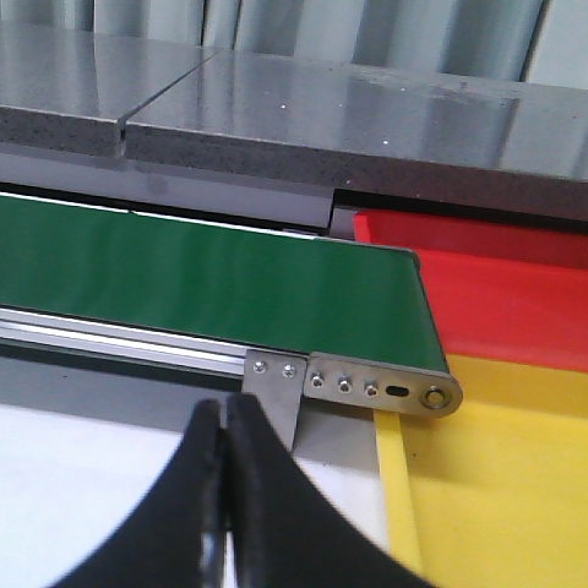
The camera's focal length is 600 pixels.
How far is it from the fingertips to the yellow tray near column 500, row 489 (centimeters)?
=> 28.1
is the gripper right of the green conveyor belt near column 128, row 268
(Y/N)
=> Y.
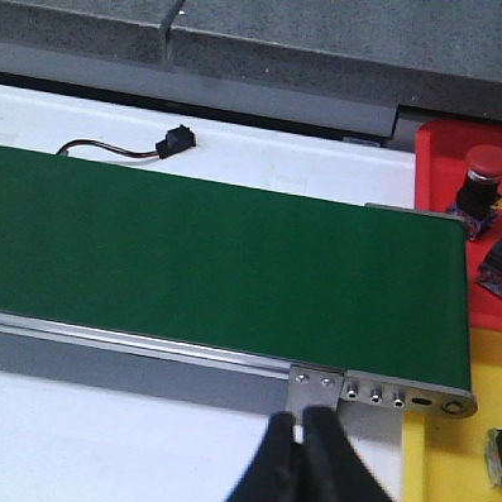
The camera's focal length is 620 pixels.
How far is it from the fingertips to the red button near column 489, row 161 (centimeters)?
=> 43.8
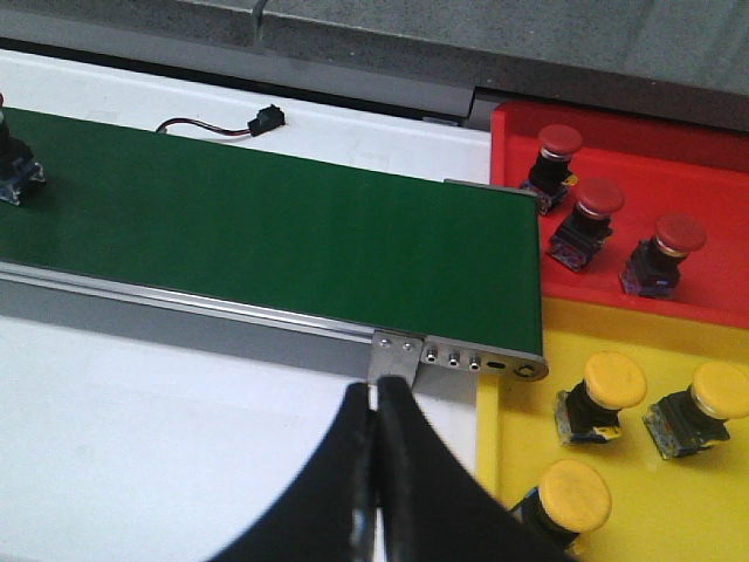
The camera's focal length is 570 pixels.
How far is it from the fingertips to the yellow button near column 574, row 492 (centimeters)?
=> 23.4
